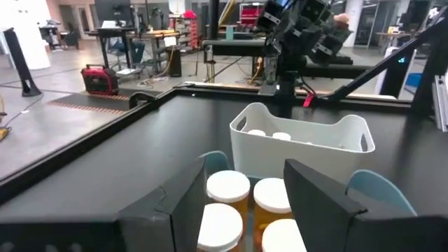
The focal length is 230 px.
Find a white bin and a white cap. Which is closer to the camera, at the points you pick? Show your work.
White bin: pixel (323, 138), depth: about 41.3 cm
White cap: pixel (227, 183), depth: about 23.9 cm
Depths: 23.9 < 41.3
Closer to the camera: white cap
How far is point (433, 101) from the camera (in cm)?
57.0
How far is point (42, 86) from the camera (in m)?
3.813
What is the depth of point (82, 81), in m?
4.082
